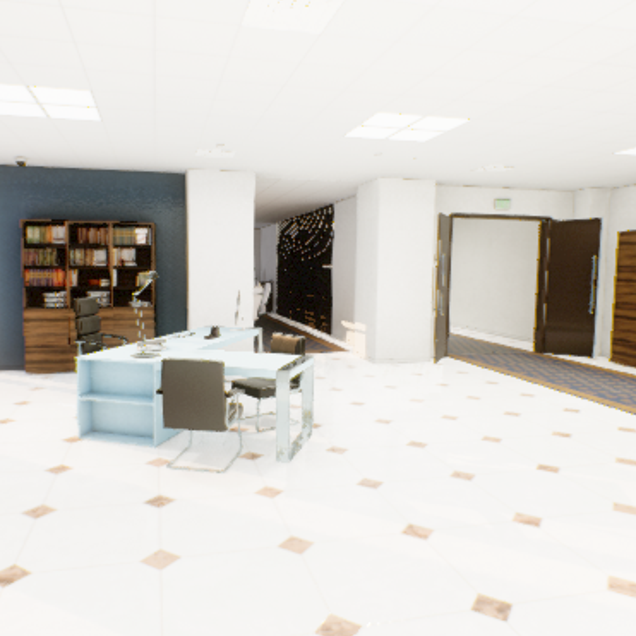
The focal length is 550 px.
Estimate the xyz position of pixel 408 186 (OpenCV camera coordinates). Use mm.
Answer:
(1445, -2145, 9043)

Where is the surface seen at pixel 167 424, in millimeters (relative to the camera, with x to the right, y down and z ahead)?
(-1171, 818, 4148)

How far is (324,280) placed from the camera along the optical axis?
13.1 meters

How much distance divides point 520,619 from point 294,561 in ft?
3.65

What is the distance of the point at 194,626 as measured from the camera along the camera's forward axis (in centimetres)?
237

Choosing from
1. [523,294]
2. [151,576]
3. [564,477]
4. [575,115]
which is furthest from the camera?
[523,294]

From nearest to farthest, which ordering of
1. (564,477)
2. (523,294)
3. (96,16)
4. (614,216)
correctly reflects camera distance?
(96,16), (564,477), (614,216), (523,294)

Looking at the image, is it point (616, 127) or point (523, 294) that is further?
point (523, 294)

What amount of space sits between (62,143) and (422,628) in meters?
6.19

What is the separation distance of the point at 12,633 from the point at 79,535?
0.86 m

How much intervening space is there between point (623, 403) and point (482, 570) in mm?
4629

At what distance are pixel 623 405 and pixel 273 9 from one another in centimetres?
585

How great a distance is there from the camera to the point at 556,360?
9.69 meters

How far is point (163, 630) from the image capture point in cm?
234

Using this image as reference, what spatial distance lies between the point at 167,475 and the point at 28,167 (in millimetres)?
5875

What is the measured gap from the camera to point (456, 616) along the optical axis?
2.54 m

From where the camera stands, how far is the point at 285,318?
55.6 feet

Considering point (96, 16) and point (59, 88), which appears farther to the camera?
point (59, 88)

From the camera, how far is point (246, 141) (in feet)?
20.5

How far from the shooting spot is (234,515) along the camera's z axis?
11.3 feet

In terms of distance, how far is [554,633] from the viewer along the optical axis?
2456 millimetres

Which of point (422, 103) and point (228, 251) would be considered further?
point (228, 251)

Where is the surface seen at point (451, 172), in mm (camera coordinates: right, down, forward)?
(1970, -2180, 8367)
